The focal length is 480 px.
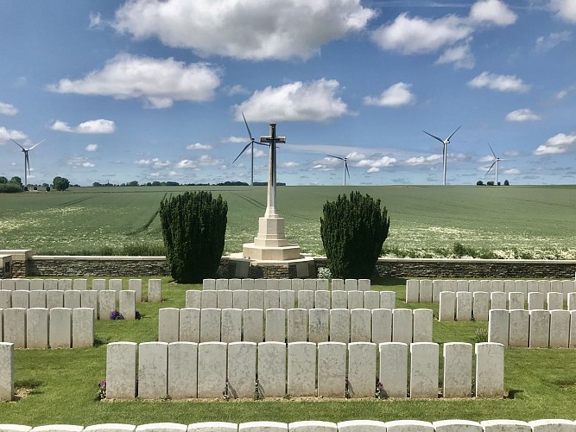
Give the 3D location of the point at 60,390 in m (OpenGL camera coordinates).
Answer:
(-3.56, -2.72, -7.46)

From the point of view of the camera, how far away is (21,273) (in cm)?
1911

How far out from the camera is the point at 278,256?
19.0 metres

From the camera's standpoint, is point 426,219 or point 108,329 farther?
point 426,219

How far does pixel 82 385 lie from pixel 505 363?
24.7ft

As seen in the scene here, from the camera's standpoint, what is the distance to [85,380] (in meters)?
7.91

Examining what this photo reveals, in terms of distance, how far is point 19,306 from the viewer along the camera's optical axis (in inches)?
471

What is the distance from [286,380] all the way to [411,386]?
191 cm

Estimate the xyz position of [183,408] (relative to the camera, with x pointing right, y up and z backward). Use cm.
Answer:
(-148, -272, -676)

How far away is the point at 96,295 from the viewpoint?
12102 millimetres

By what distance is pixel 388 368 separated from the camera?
7.16m

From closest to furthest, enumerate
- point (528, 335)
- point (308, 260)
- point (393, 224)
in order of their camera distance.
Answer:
1. point (528, 335)
2. point (308, 260)
3. point (393, 224)

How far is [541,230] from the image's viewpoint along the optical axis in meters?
40.5

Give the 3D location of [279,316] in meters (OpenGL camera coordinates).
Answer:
(-0.17, -2.01, -9.53)

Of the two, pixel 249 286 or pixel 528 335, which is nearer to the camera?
pixel 528 335

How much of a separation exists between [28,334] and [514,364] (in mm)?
9392

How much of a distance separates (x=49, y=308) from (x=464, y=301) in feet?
34.5

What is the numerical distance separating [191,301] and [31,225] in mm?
35825

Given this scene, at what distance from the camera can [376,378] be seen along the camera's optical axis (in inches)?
288

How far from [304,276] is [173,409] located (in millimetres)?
12574

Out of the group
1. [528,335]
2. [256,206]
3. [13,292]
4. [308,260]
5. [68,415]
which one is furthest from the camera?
[256,206]

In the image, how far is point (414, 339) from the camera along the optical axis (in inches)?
380
